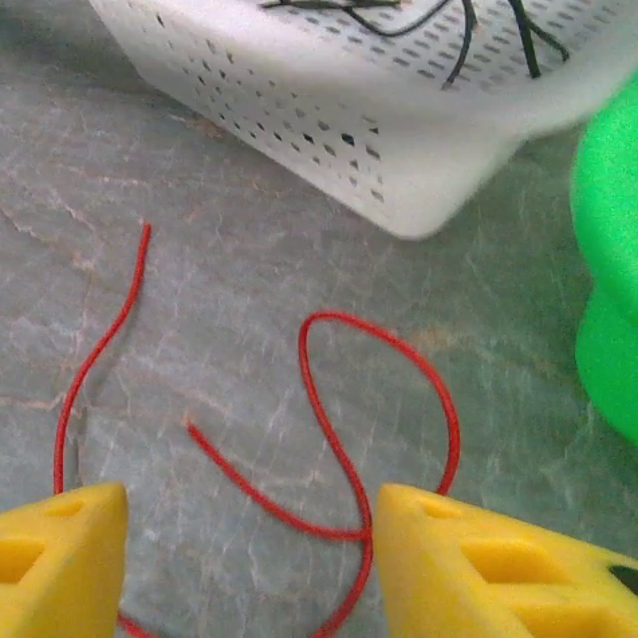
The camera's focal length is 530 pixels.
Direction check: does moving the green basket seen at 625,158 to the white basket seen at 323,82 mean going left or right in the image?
left
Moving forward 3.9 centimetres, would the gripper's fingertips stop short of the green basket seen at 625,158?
yes
